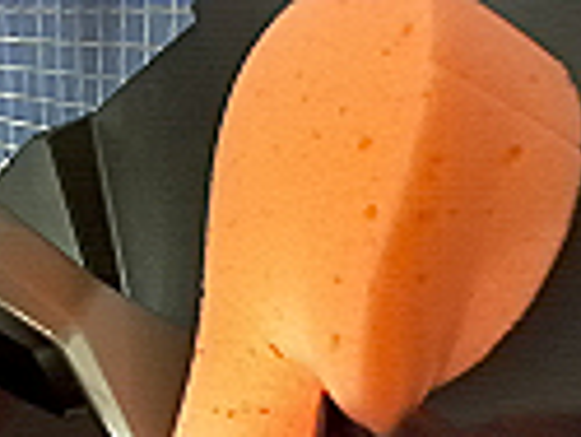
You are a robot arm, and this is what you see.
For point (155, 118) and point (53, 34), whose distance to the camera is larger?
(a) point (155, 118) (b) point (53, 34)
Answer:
b
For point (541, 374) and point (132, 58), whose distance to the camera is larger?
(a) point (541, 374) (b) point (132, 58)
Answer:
b
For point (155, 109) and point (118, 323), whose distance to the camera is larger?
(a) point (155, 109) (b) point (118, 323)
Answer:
a
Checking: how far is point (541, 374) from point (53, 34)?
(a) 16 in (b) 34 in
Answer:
b
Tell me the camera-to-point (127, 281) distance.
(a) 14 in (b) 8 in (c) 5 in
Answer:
a
